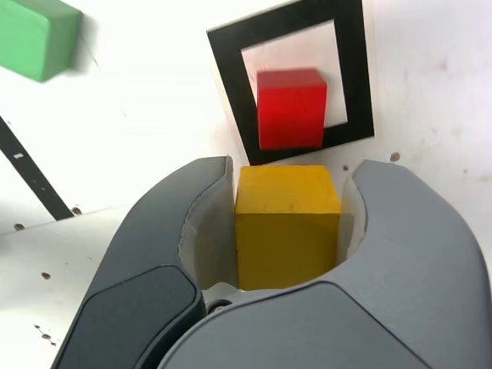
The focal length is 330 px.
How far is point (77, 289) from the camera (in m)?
0.361
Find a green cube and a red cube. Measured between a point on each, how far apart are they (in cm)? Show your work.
Green cube: pixel (25, 29), depth ≈ 18.0 cm
Red cube: pixel (292, 96), depth ≈ 19.6 cm
Offset in the image plane ≈ 15.3 cm
Depth offset = 19.6 − 18.0 = 1.6 cm
Distance = √(offset in the image plane² + depth offset²) = √(15.3² + 1.6²) = 15.4 cm
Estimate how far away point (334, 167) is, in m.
0.266
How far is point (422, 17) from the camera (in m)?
0.206
